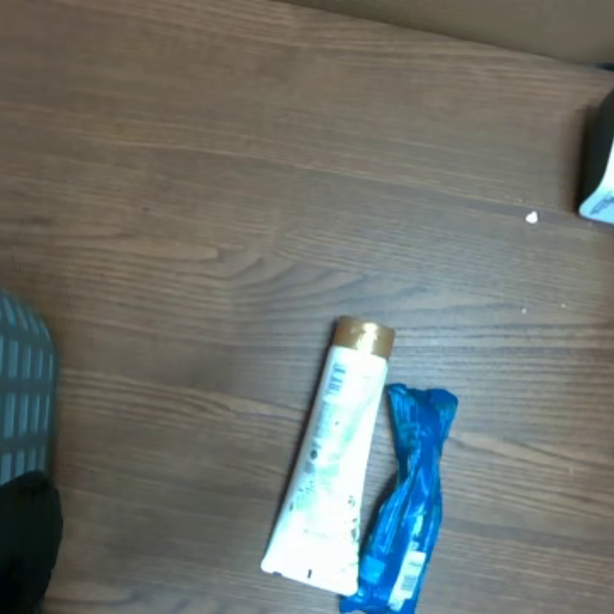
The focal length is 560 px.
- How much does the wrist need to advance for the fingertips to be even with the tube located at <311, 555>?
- About 0.23m.
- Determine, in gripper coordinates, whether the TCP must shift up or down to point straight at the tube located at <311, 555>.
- Down.
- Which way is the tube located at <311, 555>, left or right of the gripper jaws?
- Left.
